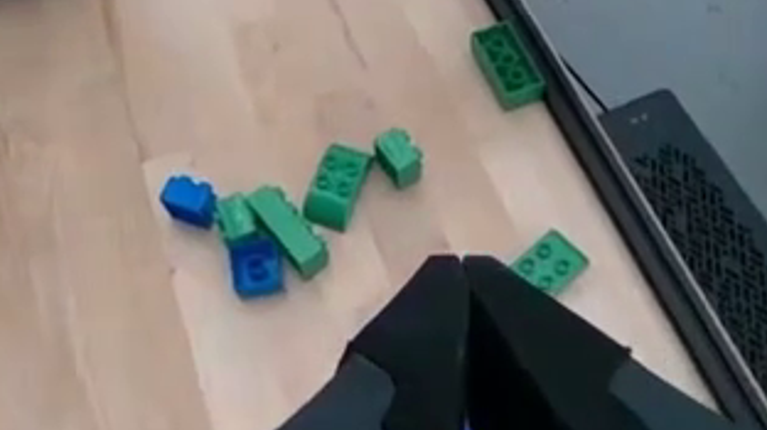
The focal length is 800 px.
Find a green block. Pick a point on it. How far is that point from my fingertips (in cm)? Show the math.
Where the fingertips would meet: at (473, 286), depth ≈ 10.9 cm
Green block: at (301, 244), depth ≈ 53.0 cm
Ahead = object depth - fingertip depth = 53.0 - 10.9 = 42.1 cm
Right of the fingertips ≈ -7.3 cm
Down from the fingertips ≈ 4.4 cm
Total distance = √(ahead² + right² + down²) = √(42.1² + (-7.3)² + 4.4²) = 43.0 cm
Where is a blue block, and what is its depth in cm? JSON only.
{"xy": [185, 192], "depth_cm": 55.4}
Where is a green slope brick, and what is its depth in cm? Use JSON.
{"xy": [502, 57], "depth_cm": 61.5}
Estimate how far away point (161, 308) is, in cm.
54.4
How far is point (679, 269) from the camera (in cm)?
52.9
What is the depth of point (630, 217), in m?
0.55
